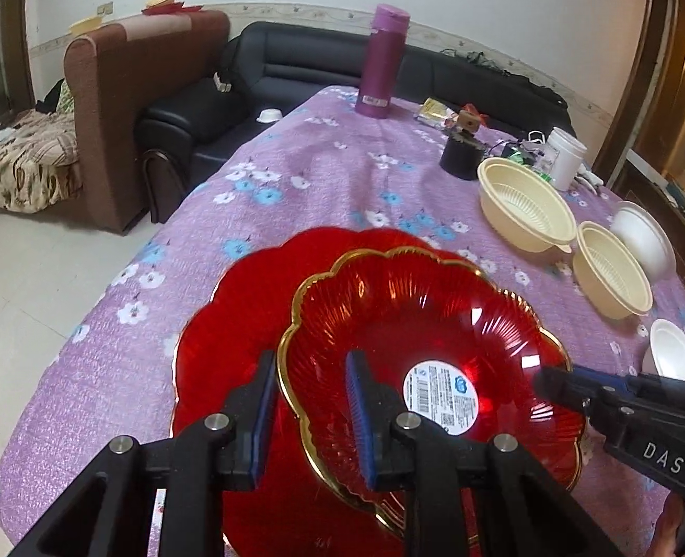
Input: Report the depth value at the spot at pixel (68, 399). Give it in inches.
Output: Estimated at 4.9in.
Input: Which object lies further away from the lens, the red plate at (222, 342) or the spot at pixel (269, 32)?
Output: Probably the spot at pixel (269, 32).
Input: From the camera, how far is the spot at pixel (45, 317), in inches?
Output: Depth: 33.9in.
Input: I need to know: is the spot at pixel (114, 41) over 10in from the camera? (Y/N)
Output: Y.
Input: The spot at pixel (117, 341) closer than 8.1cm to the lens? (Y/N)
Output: N.
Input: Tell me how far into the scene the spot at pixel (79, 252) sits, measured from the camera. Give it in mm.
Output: Maybe 1101mm.
